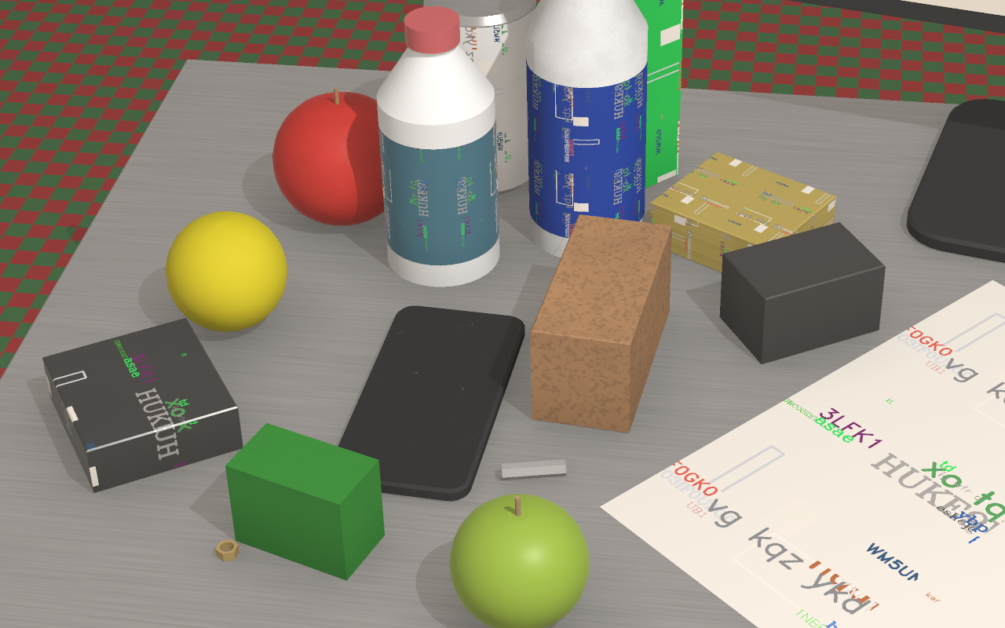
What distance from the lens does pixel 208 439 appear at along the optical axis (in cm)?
104.3

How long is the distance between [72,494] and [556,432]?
0.815 ft

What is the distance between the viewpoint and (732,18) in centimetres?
339.9

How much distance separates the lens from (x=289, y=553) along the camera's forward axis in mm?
984

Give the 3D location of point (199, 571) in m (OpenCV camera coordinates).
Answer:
(-0.146, 0.124, 0.983)

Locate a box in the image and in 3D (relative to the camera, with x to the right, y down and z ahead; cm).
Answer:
[601,323], at (5.0, 0.5, 103.8)

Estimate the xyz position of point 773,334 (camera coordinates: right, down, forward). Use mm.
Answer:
(145, 11, 1093)

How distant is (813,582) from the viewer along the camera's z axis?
3.167 ft

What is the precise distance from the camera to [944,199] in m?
1.21

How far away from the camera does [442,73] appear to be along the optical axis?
3.625 feet

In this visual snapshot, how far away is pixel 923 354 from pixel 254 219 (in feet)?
1.22

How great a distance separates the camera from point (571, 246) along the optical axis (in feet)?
3.59

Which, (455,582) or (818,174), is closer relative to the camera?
(455,582)

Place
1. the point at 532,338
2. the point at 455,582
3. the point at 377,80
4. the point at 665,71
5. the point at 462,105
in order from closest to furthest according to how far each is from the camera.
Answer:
the point at 455,582
the point at 532,338
the point at 462,105
the point at 665,71
the point at 377,80

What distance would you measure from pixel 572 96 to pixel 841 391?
0.22 meters

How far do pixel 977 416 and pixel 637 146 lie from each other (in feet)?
0.80

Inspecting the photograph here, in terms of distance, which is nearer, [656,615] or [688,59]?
[656,615]

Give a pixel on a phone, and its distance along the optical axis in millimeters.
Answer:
(434, 399), 1072 millimeters

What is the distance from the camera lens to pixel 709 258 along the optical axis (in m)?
1.17
